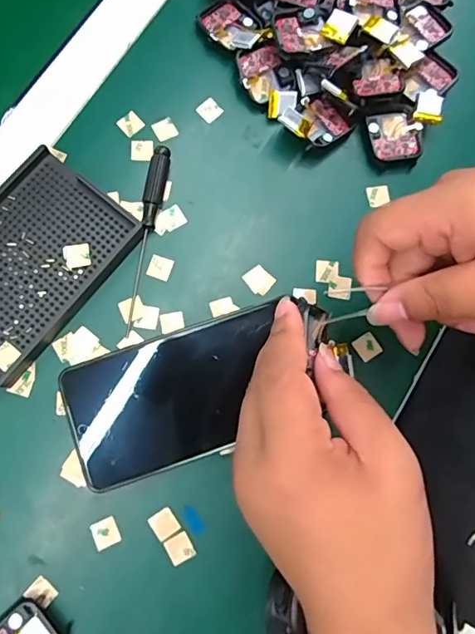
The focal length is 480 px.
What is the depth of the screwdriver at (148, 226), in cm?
32.9
